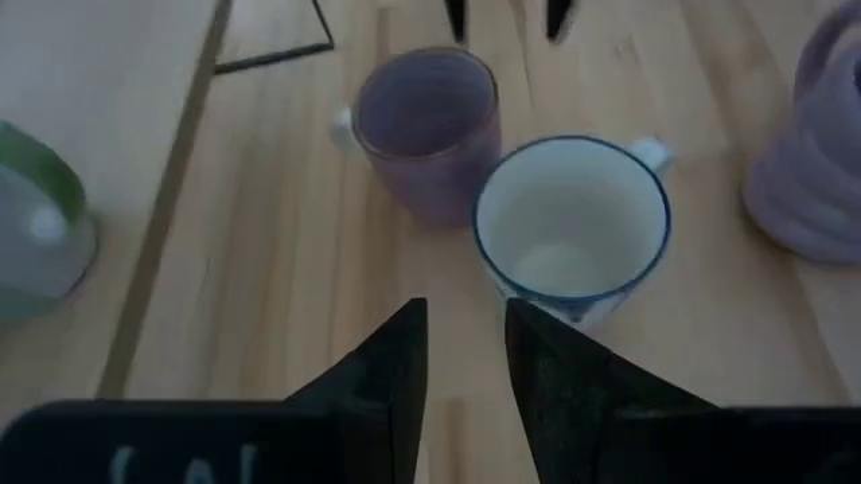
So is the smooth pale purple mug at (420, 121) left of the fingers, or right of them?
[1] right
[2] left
2
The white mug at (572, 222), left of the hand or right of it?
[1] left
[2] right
2
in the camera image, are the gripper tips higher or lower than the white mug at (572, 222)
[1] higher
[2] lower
2
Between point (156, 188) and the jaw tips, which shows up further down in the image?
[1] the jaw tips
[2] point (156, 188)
1
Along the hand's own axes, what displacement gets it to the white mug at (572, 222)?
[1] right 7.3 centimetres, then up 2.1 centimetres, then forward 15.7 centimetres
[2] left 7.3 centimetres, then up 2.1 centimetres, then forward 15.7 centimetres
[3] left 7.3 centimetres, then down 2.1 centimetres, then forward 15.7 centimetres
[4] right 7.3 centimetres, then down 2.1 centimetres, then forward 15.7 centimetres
4
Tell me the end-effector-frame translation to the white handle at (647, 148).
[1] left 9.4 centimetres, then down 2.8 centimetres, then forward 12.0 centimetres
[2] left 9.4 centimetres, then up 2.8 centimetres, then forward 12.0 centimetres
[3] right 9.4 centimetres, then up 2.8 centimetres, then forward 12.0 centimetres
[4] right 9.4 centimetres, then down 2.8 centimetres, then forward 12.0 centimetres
3
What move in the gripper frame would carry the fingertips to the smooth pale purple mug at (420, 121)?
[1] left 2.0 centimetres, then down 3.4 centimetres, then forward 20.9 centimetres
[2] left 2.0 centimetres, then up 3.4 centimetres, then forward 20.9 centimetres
2
